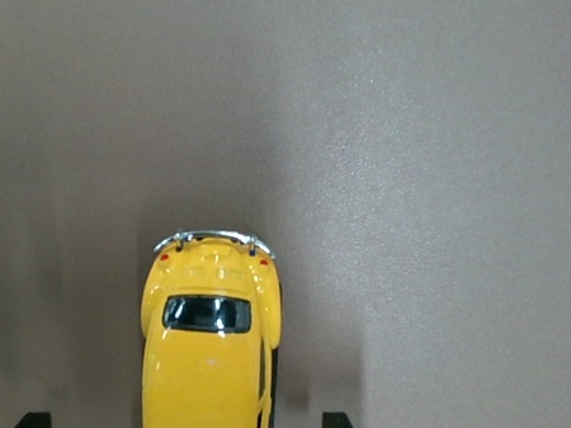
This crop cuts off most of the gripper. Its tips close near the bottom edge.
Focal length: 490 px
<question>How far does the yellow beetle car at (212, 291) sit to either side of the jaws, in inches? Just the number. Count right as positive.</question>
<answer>0.3</answer>
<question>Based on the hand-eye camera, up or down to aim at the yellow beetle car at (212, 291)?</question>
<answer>up</answer>
